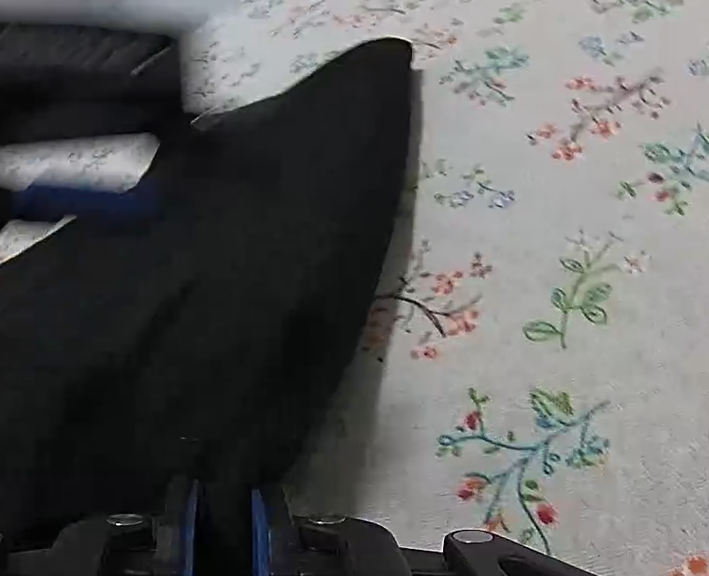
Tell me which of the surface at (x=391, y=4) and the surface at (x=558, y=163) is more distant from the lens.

The surface at (x=391, y=4) is deeper.

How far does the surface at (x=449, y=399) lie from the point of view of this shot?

About 7.6 inches from the camera.

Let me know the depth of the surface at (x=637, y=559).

5.3 inches.

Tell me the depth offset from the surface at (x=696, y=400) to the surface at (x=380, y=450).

1.5 inches behind.

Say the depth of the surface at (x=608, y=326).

That's 7.2 inches.

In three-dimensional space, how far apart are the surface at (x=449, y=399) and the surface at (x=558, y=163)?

It's about 4.2 inches.

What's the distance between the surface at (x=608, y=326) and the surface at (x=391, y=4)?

Around 13.8 inches.

